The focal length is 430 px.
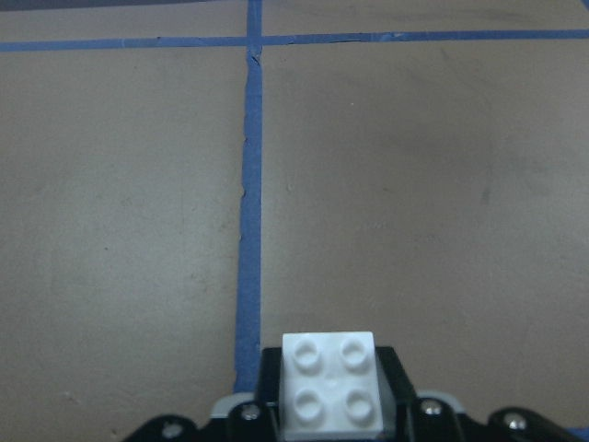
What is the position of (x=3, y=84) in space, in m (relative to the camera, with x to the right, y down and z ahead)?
(-0.177, -0.083, 0.257)

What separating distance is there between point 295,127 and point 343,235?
0.074m

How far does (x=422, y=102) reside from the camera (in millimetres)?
249

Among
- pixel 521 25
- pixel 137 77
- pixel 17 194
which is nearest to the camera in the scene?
pixel 17 194

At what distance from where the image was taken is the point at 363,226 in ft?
0.662

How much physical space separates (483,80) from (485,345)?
166 millimetres

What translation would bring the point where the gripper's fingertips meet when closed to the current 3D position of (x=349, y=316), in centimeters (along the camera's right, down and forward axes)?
(1.0, -1.8, 1.8)

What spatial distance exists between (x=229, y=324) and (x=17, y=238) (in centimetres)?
11.0

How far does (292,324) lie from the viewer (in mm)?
176

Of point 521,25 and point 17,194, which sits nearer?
point 17,194

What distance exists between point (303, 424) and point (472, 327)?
0.084m

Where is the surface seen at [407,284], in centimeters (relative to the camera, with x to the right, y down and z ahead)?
(4.8, 2.7, 18.6)

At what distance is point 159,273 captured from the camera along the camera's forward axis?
0.618ft

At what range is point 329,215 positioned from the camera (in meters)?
0.205

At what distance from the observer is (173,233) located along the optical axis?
0.200 metres

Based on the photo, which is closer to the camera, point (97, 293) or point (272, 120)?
point (97, 293)

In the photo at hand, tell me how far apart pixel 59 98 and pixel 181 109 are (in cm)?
7.4

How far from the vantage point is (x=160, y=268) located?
0.623 feet

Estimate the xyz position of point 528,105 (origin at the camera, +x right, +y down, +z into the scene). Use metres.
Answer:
(0.135, -0.067, 0.248)

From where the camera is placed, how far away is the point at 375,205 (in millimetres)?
209

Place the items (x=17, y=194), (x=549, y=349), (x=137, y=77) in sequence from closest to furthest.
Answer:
(x=549, y=349)
(x=17, y=194)
(x=137, y=77)

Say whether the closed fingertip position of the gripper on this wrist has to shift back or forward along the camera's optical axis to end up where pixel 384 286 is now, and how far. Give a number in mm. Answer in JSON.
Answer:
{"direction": "forward", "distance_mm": 25}

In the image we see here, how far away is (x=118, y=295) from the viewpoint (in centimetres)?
18.3

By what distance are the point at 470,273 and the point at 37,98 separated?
10.05 inches

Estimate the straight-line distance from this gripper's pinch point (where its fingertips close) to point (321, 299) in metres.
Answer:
0.032

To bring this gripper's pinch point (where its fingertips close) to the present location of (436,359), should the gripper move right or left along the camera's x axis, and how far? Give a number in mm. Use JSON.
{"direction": "right", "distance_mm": 43}

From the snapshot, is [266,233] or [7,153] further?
[7,153]
